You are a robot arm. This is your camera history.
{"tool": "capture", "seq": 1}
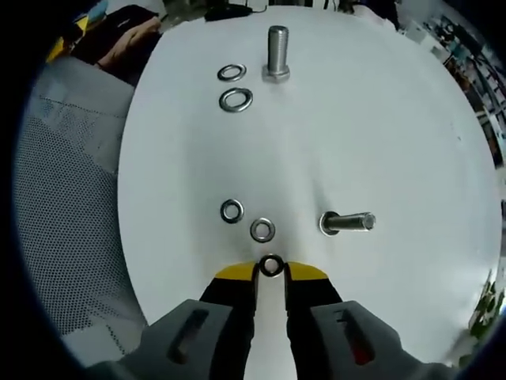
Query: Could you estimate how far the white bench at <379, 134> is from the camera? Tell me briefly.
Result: 149 millimeters or so.
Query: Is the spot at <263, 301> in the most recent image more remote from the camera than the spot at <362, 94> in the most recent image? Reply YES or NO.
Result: NO
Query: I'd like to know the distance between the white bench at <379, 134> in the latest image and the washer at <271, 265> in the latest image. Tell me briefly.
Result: Just about 177 millimeters.
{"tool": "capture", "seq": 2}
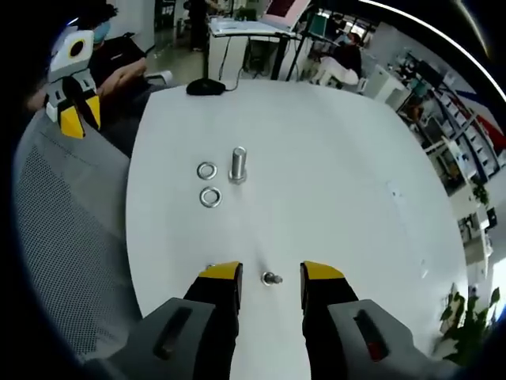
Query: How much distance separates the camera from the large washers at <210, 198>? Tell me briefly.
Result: That's 260 millimeters.
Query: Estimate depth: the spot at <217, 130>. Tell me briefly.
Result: Its depth is about 333 millimeters.
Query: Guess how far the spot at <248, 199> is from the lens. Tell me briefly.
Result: The spot at <248, 199> sits about 272 millimeters away.
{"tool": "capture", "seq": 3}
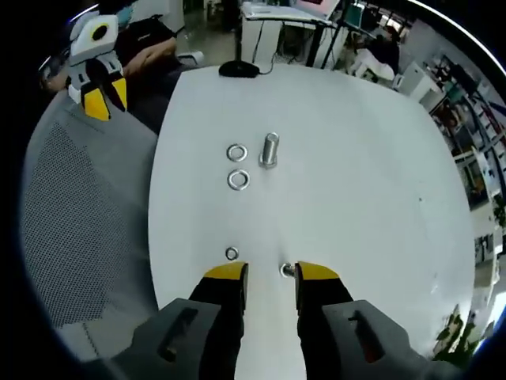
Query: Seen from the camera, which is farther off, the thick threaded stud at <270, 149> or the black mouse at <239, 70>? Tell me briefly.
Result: the black mouse
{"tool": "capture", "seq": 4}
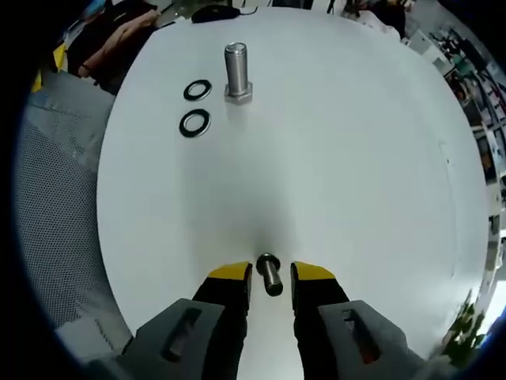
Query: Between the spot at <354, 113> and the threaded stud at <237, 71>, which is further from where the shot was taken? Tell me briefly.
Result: Farther: the spot at <354, 113>
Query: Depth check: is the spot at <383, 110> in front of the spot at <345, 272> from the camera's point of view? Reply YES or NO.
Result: NO
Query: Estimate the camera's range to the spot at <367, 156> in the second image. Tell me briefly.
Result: It's 398 millimeters away.
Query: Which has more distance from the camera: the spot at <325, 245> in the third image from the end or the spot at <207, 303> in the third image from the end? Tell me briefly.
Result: It's the spot at <325, 245> in the third image from the end.
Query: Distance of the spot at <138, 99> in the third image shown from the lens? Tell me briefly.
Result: Around 580 millimeters.
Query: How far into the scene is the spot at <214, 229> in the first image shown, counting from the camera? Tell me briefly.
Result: I'd say 133 millimeters.
